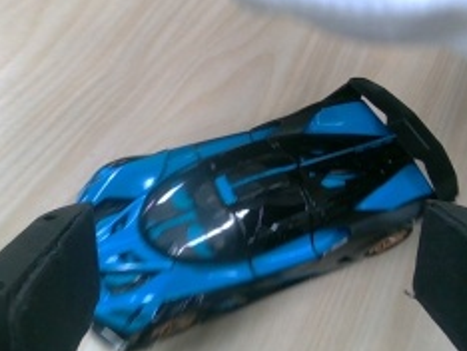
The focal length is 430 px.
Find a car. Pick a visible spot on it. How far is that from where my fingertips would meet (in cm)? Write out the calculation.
Where the fingertips would meet: pixel (252, 228), depth ≈ 11.4 cm
Car: pixel (238, 214), depth ≈ 15.1 cm
Ahead = object depth - fingertip depth = 15.1 - 11.4 = 3.7 cm
Right of the fingertips ≈ -0.2 cm
Down from the fingertips ≈ -0.2 cm
Distance = √(ahead² + right² + down²) = √(3.7² + (-0.2)² + (-0.2)²) = 3.7 cm
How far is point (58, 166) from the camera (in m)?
0.20
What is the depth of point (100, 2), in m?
0.26
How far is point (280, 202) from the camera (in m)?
0.15
